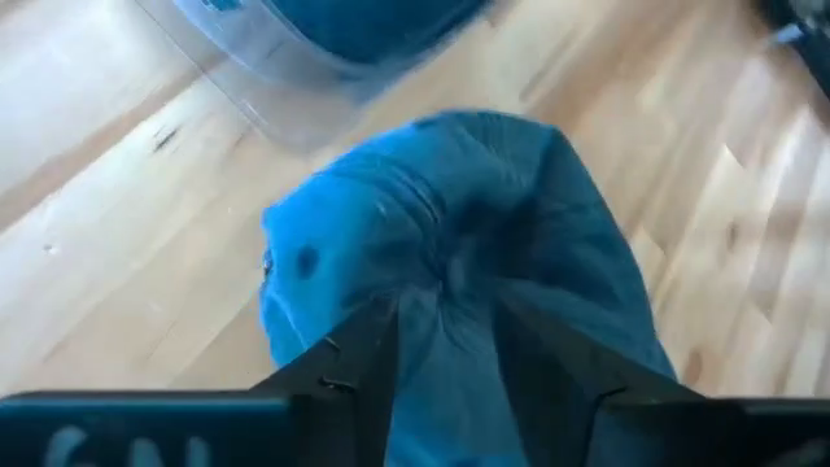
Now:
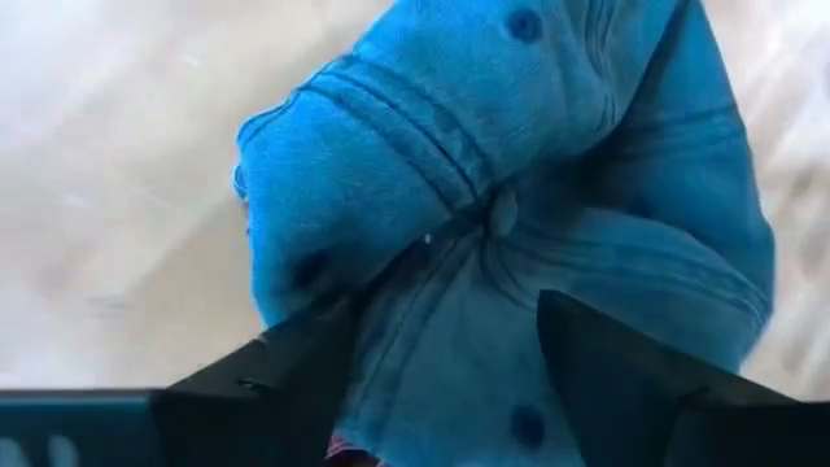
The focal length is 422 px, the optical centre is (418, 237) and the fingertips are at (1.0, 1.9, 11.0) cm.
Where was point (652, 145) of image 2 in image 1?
[553, 227]
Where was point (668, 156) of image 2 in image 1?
[563, 234]
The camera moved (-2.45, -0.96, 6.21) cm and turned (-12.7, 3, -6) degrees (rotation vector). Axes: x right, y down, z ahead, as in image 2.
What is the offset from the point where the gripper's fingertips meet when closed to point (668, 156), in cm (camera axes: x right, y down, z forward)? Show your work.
In image 1: (563, 234)
Lens distortion: small
Corrected for the turn = (563, 234) rotated by (12.7, -3, 6) degrees = (546, 154)
Parallax in x = 546 - 668 = -122 px
Pixels from centre = 546 - 418 = 128 px
Depth = (focal length × move right - pixels from centre × move ahead) / parallax = (422 × (-2.45) - 128 × 6.21) / (-122) = (-1033.9 - 794.88) / (-122) = -1828.78 / (-122) = 15.0 cm
Right of the camera ≈ 9.1 cm
Down from the camera ≈ -2.9 cm
From the fingertips = (right, down, depth) - fingertips = (9.1, -2.9, 15.0) - (1.0, 1.9, 11.0) = (8.1, -4.8, 4.0) cm
Between the fingers? no
